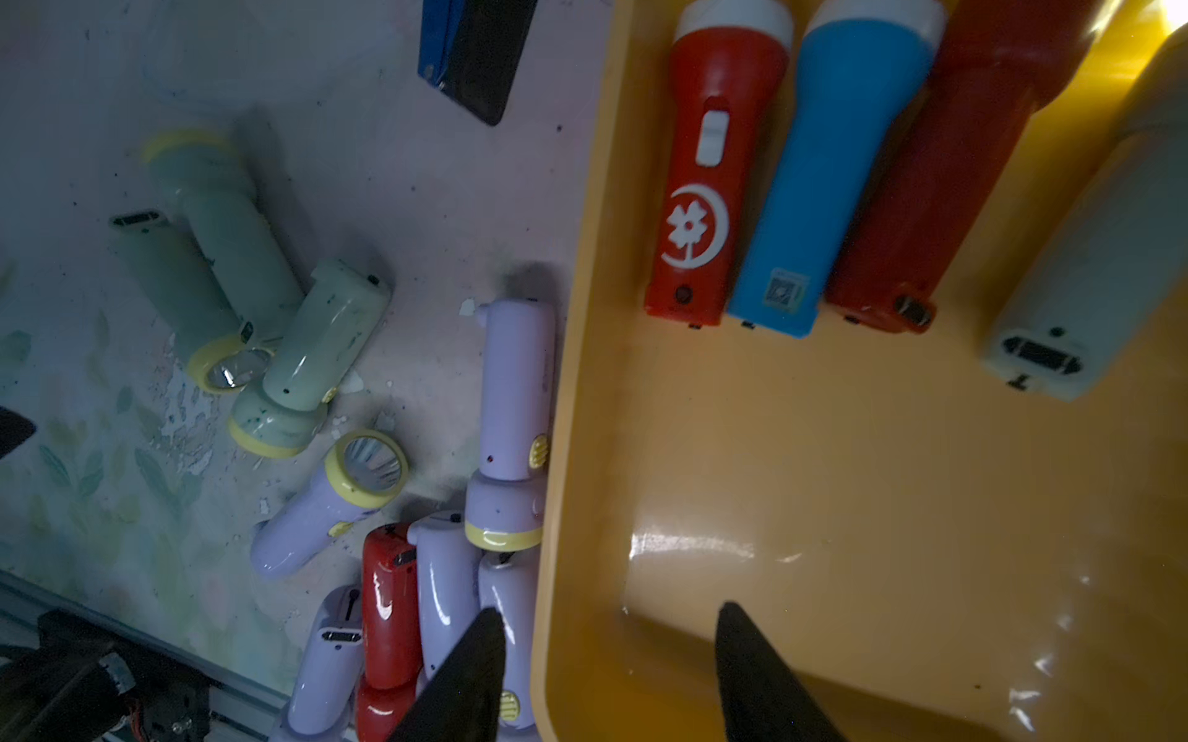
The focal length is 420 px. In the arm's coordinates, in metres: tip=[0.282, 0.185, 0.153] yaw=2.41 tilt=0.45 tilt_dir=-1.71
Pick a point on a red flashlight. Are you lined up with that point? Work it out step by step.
Red flashlight: at (727, 63)
Where the gripper would land: (667, 458)
Error right in the picture ≈ 0.024 m
Error up in the picture ≈ 0.160 m
Picture right, in the arm's axes = (cos(yaw), sin(yaw)) = (cos(2.41), sin(2.41)) = (-0.744, 0.668)
Picture up, in the arm's axes = (-sin(yaw), cos(yaw)) = (-0.668, -0.744)
Move = error right · picture right + error up · picture up = 0.024 · (-0.744, 0.668) + 0.160 · (-0.668, -0.744) = (-0.125, -0.103) m
New position = tip + move = (0.282, 0.185) + (-0.125, -0.103) = (0.157, 0.082) m
Distance to move = √((-0.125)² + (-0.103)²) = 0.162 m
Lined up (within 0.02 m)? 0.162 ≥ 0.02, so no
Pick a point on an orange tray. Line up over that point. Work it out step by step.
Orange tray: at (938, 527)
Where the gripper would land: (667, 458)
Error right in the picture ≈ 0.128 m
Error up in the picture ≈ -0.021 m
Picture right, in the arm's axes = (cos(yaw), sin(yaw)) = (cos(2.41), sin(2.41)) = (-0.744, 0.668)
Picture up, in the arm's axes = (-sin(yaw), cos(yaw)) = (-0.668, -0.744)
Move = error right · picture right + error up · picture up = 0.128 · (-0.744, 0.668) + (-0.021) · (-0.668, -0.744) = (-0.081, 0.101) m
New position = tip + move = (0.282, 0.185) + (-0.081, 0.101) = (0.201, 0.286) m
Distance to move = √((-0.081)² + 0.101²) = 0.129 m
Lined up before moving (within 0.02 m)? 0.129 ≥ 0.02, so no
